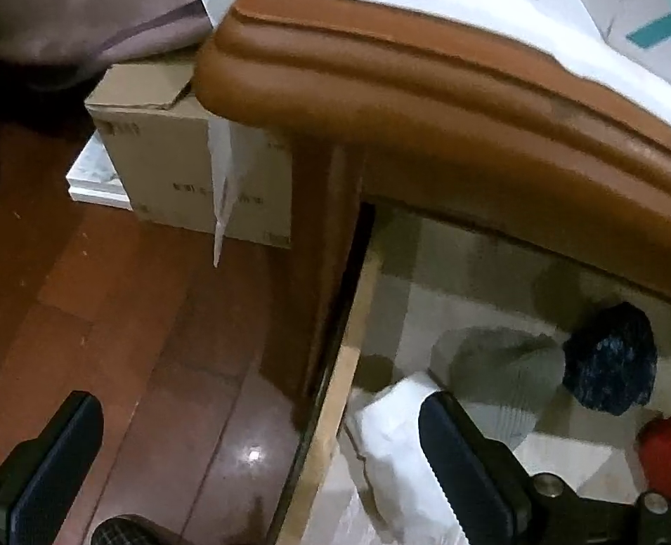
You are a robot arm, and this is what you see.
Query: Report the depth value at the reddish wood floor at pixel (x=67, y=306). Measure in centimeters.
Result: 53.6
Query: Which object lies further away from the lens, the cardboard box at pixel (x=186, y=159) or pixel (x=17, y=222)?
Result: pixel (x=17, y=222)
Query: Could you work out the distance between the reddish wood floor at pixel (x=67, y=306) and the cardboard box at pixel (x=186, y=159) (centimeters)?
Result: 28.9
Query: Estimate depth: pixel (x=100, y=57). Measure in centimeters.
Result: 45.6
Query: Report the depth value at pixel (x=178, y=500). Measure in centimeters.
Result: 44.4
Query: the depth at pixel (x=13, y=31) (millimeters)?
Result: 454
